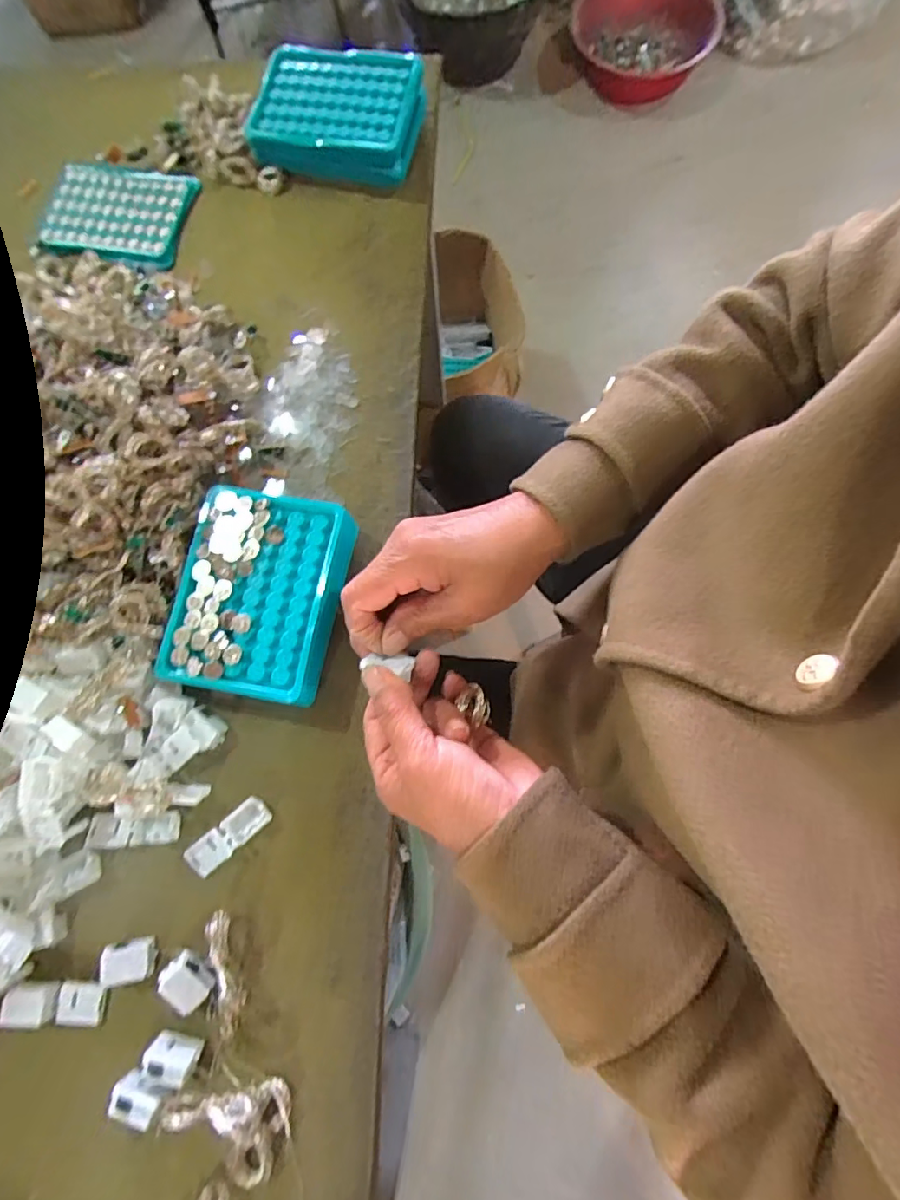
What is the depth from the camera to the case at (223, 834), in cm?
32.9
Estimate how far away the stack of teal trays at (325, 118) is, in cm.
44.9
